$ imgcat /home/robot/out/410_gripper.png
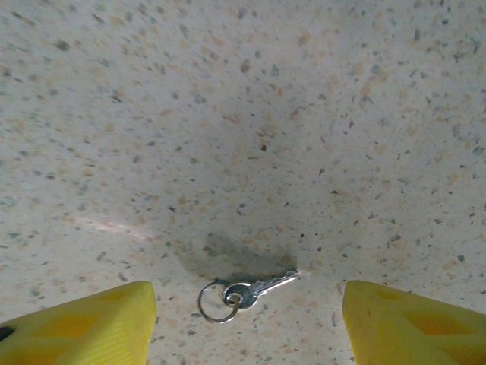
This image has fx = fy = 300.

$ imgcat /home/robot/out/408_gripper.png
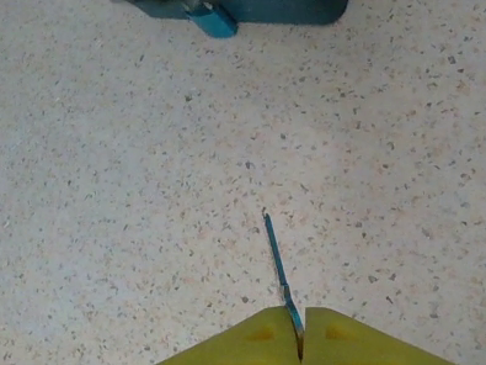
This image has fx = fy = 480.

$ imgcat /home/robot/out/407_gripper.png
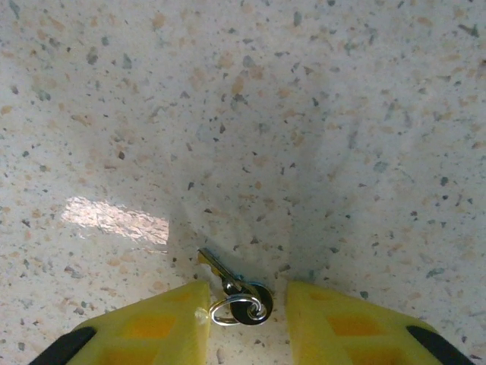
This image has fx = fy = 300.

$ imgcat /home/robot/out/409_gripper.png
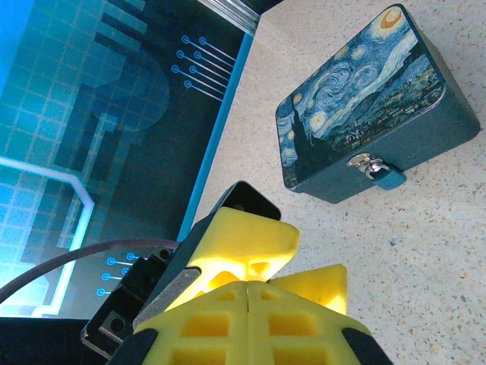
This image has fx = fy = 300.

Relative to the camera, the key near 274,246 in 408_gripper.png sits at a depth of ten inches.
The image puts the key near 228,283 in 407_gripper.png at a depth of four inches.
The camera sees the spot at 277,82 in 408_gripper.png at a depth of eleven inches.
